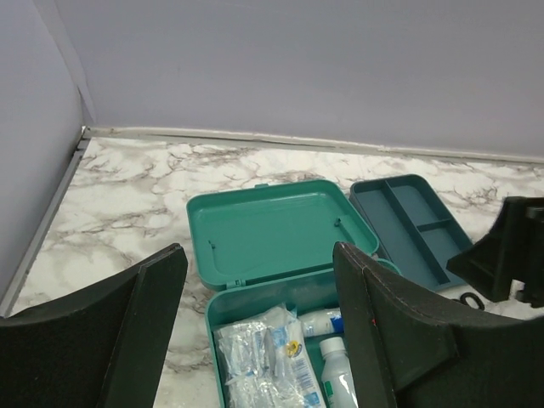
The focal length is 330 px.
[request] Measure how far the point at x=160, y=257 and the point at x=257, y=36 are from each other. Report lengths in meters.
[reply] ~0.500 m
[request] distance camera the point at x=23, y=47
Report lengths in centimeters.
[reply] The point at x=23, y=47 sits about 45.4 cm away.
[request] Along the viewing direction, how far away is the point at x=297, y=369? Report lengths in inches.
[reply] I'd estimate 13.3 in.
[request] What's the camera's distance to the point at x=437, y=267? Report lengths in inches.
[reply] Maybe 19.9 in.
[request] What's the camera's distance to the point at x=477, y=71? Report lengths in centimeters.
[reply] 58.3 cm or so.
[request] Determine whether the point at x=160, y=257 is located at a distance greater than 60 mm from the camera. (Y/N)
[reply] Y
